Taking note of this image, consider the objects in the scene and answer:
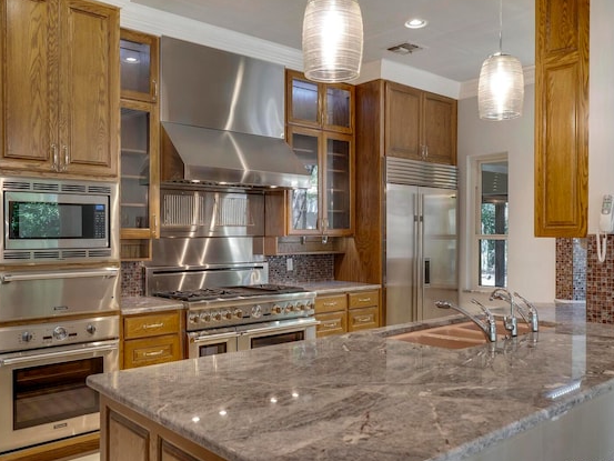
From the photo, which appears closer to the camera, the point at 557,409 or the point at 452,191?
the point at 557,409

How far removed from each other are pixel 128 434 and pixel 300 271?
3.60m

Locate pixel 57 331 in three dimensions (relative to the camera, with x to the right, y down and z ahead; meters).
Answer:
(-1.43, 0.58, 3.22)

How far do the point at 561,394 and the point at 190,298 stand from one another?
2.73 m

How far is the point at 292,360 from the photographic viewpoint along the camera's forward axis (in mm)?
2063

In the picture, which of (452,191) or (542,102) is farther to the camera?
(452,191)

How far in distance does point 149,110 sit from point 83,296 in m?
1.42

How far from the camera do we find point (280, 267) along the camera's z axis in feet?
16.8

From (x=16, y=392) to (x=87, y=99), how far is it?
1.73 m

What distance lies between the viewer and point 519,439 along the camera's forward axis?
1.71 metres

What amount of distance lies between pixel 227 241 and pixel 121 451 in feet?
9.94

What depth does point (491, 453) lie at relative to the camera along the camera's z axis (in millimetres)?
1592

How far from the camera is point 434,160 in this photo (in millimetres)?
5639

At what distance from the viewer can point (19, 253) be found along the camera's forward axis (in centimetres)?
309

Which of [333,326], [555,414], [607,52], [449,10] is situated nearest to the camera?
[555,414]

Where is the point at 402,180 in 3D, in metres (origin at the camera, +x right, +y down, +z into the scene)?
(0.89, -0.46, 5.23)

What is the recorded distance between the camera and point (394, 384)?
1.72 metres

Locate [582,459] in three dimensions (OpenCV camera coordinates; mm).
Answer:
(1013, 842, 2068)

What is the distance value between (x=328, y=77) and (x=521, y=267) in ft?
12.8

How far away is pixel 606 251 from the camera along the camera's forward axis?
2851mm

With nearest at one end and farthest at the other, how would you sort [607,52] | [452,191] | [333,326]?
[607,52]
[333,326]
[452,191]

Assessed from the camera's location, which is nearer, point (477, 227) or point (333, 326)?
point (333, 326)

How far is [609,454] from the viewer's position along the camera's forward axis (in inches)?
91.0
